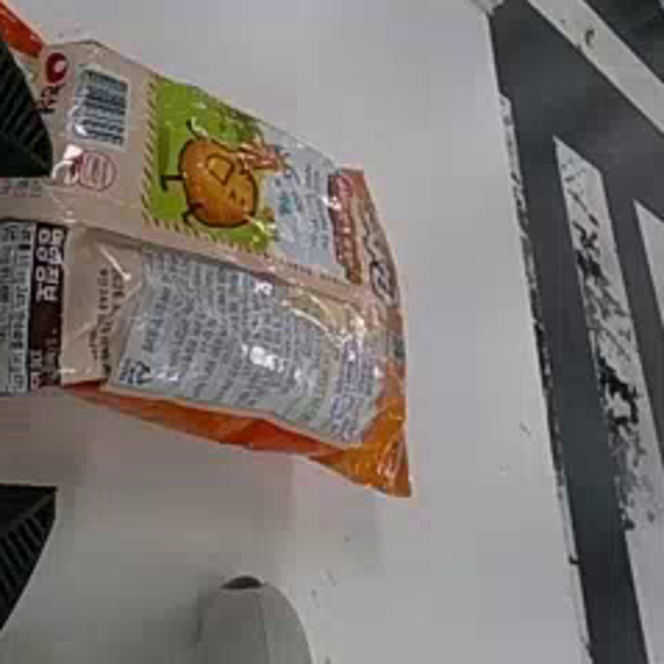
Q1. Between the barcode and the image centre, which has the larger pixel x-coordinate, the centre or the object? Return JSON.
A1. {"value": "the centre"}

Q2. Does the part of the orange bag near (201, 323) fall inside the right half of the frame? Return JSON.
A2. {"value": "no"}

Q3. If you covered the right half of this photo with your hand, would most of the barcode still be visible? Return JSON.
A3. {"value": "yes"}

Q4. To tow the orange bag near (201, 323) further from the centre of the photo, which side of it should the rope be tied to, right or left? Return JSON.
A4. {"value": "left"}

